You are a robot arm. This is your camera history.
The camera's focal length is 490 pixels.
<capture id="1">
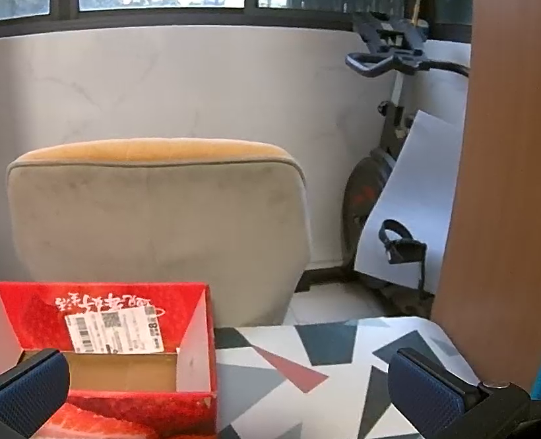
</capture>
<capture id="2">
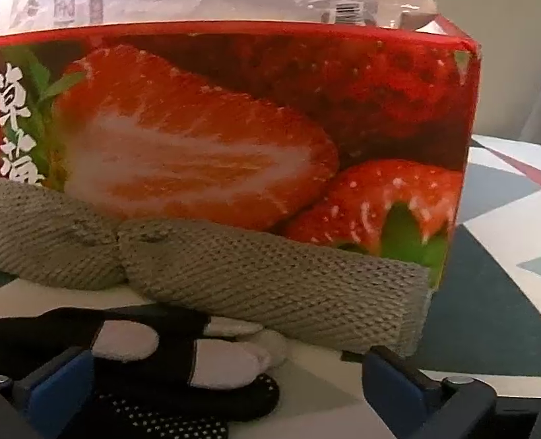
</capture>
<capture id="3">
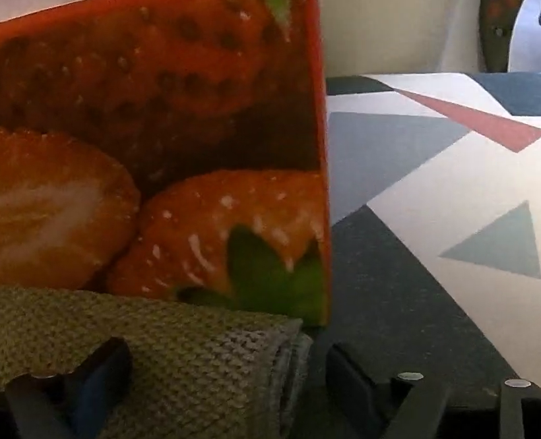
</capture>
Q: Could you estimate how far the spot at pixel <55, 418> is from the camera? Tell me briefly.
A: 0.072 metres.
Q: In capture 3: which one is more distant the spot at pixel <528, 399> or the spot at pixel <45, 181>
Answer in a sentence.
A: The spot at pixel <45, 181> is the farther one.
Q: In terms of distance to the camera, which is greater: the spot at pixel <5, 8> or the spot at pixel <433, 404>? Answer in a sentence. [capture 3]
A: The farther one is the spot at pixel <5, 8>.
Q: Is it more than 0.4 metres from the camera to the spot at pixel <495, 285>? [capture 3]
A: No.
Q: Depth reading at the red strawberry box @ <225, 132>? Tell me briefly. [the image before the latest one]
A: Somewhere near 0.232 metres.
